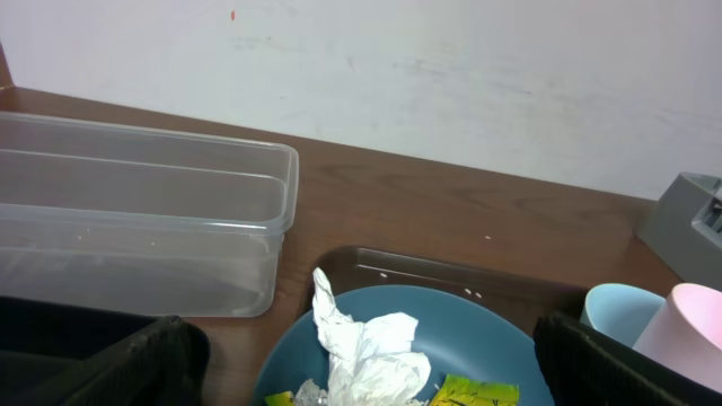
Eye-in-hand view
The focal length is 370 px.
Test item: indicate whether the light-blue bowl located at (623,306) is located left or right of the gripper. Right
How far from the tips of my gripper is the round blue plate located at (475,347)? 205 mm
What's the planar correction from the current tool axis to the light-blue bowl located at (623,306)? 235 mm right / 155 mm down
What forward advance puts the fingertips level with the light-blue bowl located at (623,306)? 183 mm
